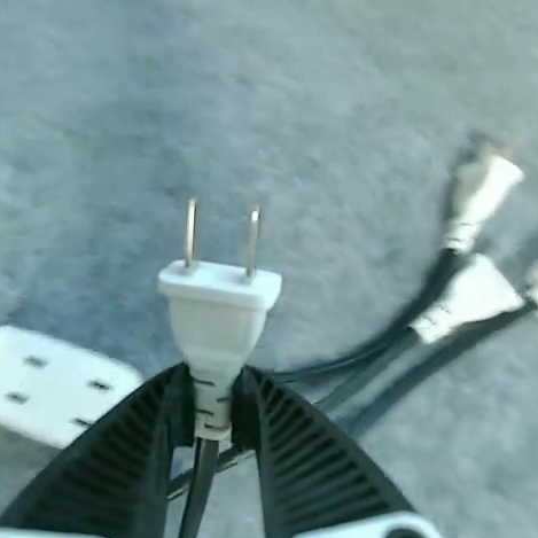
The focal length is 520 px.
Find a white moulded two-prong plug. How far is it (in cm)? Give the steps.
Location: (220, 303)
Edge pixels: (169, 302), (260, 334)
Span in the image = √((260 - 169)² + (334 - 302)²) = 96 px
Actual span ≈ 2.2 cm
Distance from the camera = focal length × actual span / span in the image = 520 × 2.2 / 96 = 11.9 cm
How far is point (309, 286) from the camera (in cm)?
20.3
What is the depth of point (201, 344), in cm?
11.9
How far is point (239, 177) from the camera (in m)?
0.21
